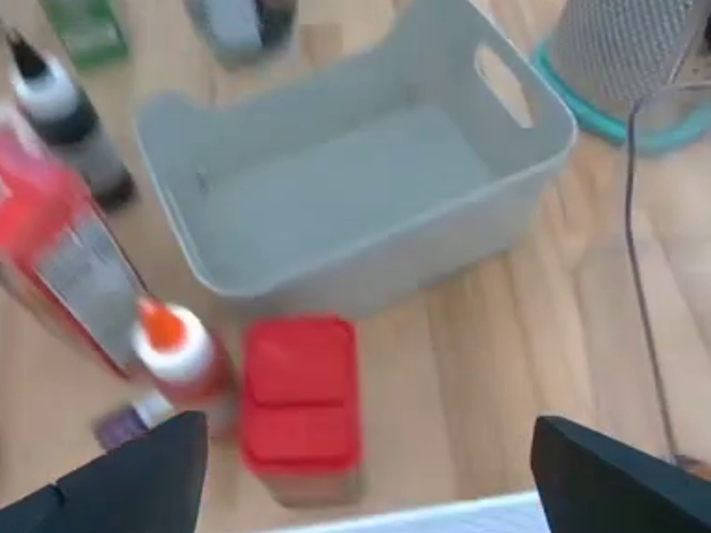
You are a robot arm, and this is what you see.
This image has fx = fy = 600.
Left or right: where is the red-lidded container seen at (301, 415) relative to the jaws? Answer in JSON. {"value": "left"}
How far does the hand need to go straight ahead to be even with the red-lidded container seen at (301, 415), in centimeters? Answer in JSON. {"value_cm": 11.2}
